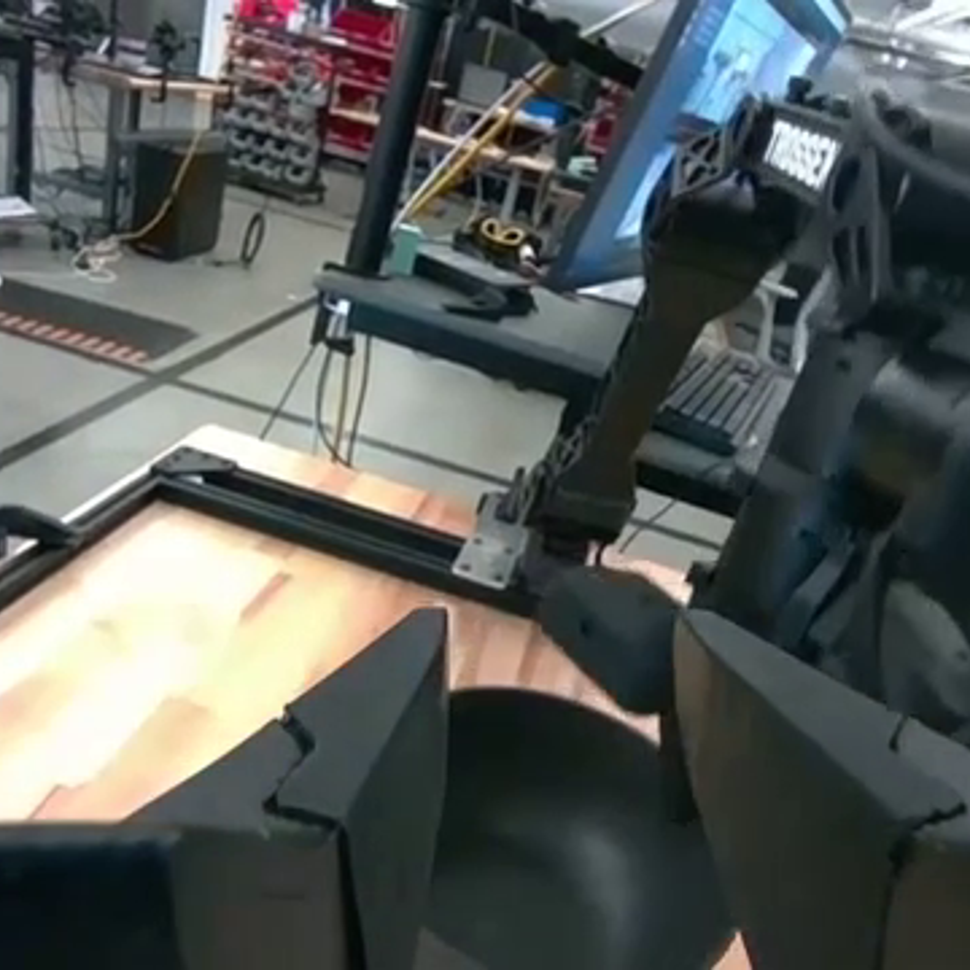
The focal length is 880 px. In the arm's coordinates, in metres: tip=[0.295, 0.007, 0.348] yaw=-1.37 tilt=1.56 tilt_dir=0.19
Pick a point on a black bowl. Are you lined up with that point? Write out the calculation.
Black bowl: pixel (575, 879)
Where the gripper would land, going straight down: below the picture
Offset right in the picture ≈ 0.100 m
Offset up in the picture ≈ 0.220 m
Picture right, in the arm's axes = (cos(yaw), sin(yaw)) = (cos(-1.37), sin(-1.37)) = (0.199, -0.980)
Picture up, in the arm's axes = (-sin(yaw), cos(yaw)) = (0.980, 0.199)
Move = offset right × picture right + offset up × picture up = 0.100 × (0.199, -0.980) + 0.220 × (0.980, 0.199) = (0.235, -0.054) m
New position = tip + move = (0.295, 0.007) + (0.235, -0.054) = (0.530, -0.047) m
Length of the move = √(0.235² + (-0.054)²) = 0.241 m
Lined up (within 0.02 m)? 0.241 ≥ 0.02, so no
